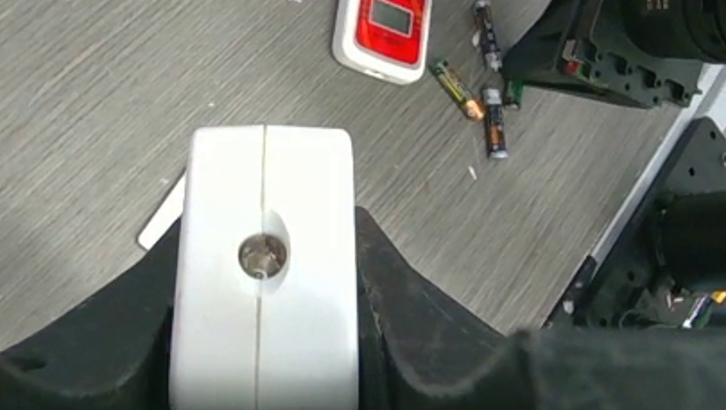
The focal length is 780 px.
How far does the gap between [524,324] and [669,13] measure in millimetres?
198

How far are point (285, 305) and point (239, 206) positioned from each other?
0.041 ft

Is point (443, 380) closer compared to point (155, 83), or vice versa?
point (443, 380)

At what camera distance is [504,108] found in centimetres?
47.9

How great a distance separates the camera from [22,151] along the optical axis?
32.0 centimetres

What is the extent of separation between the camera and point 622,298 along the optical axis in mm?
505

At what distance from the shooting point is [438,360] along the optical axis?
0.076 meters

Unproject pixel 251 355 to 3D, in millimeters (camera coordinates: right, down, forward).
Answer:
(-12, 16, 82)

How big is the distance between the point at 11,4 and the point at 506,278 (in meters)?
0.306

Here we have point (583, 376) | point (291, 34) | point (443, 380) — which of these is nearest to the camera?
point (583, 376)

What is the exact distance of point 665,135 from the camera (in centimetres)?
56.4

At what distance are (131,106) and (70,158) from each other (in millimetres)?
38

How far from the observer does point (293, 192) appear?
0.088 m

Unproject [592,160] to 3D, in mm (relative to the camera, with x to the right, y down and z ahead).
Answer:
(147, -30, 517)

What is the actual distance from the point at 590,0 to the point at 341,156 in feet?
1.078

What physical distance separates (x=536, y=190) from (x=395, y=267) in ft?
1.289

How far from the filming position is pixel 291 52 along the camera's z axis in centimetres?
39.9

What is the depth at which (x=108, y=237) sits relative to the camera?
33.8 cm

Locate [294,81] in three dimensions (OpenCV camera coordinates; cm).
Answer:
(-3.6, -6.4, 39.8)

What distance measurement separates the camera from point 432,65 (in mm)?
446

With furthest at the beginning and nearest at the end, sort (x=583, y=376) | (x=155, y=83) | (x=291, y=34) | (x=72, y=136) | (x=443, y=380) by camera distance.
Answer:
(x=291, y=34) → (x=155, y=83) → (x=72, y=136) → (x=443, y=380) → (x=583, y=376)

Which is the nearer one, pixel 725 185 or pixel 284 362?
pixel 284 362

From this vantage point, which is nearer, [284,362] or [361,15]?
[284,362]
